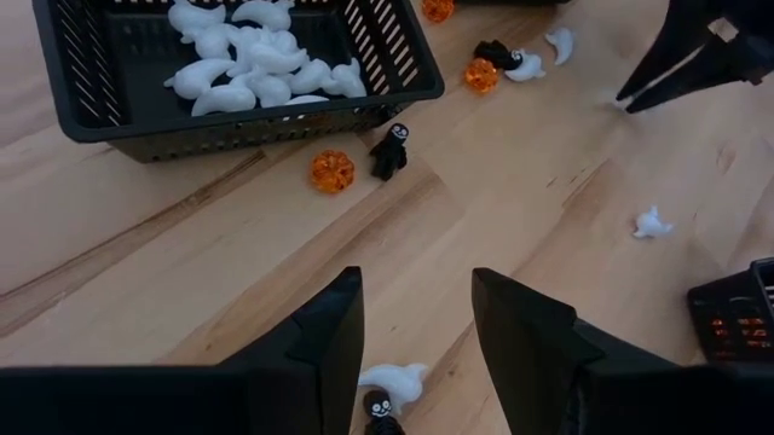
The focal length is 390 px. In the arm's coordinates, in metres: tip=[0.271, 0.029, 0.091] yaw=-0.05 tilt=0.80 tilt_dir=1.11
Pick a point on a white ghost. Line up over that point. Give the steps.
White ghost: at (399, 380)
Where the gripper would land: (335, 325)
Error right in the picture ≈ 0.030 m
Error up in the picture ≈ -0.026 m
Picture right, in the arm's axes = (cos(yaw), sin(yaw)) = (cos(-0.05), sin(-0.05)) = (0.999, -0.050)
Picture up, in the arm's axes = (-sin(yaw), cos(yaw)) = (0.050, 0.999)
Move = error right · picture right + error up · picture up = 0.030 · (0.999, -0.050) + (-0.026) · (0.050, 0.999) = (0.029, -0.027) m
New position = tip + move = (0.271, 0.029) + (0.029, -0.027) = (0.300, 0.002) m
Distance to move = √(0.029² + (-0.027)²) = 0.040 m
Lined up to begin with (within 0.02 m)? 0.040 ≥ 0.02, so no
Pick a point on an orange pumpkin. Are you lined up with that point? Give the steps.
Orange pumpkin: at (331, 163)
Where the gripper would land: (335, 325)
Error right in the picture ≈ -0.009 m
Error up in the picture ≈ 0.084 m
Picture right, in the arm's axes = (cos(yaw), sin(yaw)) = (cos(-0.05), sin(-0.05)) = (0.999, -0.050)
Picture up, in the arm's axes = (-sin(yaw), cos(yaw)) = (0.050, 0.999)
Move = error right · picture right + error up · picture up = -0.009 · (0.999, -0.050) + 0.084 · (0.050, 0.999) = (-0.005, 0.084) m
New position = tip + move = (0.271, 0.029) + (-0.005, 0.084) = (0.266, 0.113) m
Distance to move = √((-0.005)² + 0.084²) = 0.084 m
Lined up (within 0.02 m)? 0.084 ≥ 0.02, so no
